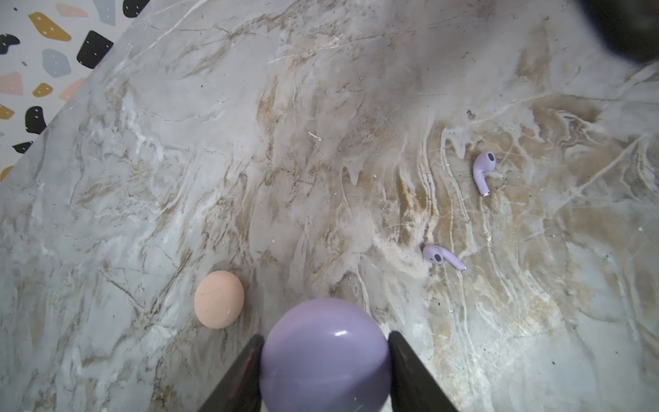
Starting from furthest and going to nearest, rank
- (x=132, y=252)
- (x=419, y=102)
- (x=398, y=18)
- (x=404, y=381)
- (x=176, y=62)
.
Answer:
(x=176, y=62), (x=132, y=252), (x=398, y=18), (x=419, y=102), (x=404, y=381)

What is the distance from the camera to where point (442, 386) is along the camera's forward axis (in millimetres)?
173

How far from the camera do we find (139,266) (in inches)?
10.80

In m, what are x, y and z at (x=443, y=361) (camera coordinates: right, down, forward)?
(0.090, 0.102, 0.175)

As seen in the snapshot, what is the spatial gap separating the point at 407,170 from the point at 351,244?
0.266ft

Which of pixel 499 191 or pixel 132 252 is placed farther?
pixel 132 252

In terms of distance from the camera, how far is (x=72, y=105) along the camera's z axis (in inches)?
14.94

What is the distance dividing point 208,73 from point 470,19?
30.6cm

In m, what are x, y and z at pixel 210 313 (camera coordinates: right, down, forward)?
(-0.105, 0.083, 0.215)

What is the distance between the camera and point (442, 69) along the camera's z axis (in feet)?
0.726

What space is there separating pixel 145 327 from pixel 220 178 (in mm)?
173

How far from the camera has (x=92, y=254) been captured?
0.985ft

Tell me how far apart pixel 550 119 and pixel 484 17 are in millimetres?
112

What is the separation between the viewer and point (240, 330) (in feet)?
0.737

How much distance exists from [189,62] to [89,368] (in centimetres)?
37.7

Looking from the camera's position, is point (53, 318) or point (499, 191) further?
point (53, 318)

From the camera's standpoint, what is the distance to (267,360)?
0.264ft

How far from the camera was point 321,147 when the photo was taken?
24.0 cm

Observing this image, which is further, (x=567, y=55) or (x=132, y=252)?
(x=132, y=252)

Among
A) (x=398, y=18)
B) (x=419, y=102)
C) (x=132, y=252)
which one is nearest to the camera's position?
(x=419, y=102)

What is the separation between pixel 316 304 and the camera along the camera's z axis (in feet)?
0.290

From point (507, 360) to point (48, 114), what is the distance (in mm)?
698

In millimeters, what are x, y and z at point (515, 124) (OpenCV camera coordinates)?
(160, -73, 194)
